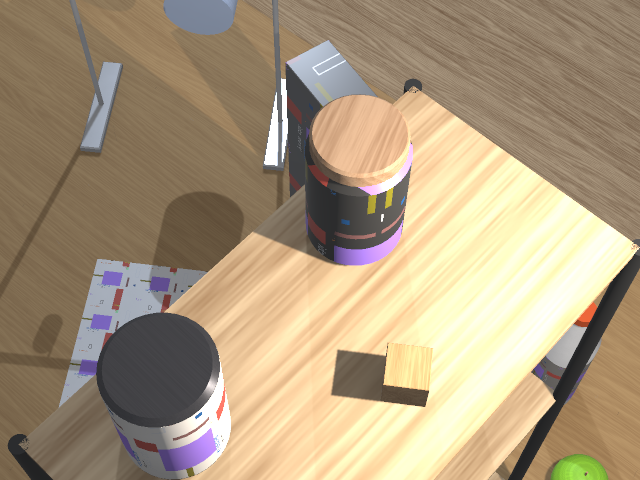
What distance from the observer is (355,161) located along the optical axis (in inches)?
27.78

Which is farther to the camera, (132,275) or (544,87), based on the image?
(544,87)

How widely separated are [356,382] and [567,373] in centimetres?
33.3

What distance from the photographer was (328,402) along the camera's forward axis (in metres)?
0.754

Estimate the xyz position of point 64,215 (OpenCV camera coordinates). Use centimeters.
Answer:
(-36.1, -3.5, 153.6)

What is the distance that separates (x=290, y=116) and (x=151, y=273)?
307 millimetres

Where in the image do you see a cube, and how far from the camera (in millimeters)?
(407, 374), 731 millimeters

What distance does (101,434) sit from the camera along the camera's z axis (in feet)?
2.433

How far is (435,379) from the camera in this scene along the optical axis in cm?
76.3

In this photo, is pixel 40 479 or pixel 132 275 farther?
pixel 132 275

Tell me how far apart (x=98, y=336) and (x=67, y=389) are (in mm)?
82

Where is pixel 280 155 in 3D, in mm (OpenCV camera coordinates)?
(-57, -122, 1574)

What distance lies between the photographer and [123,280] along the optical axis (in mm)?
1485

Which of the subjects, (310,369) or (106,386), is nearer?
(106,386)

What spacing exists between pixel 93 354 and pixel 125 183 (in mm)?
268

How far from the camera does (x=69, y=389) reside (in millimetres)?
1407

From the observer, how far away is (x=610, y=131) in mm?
2512

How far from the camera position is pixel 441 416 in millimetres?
749
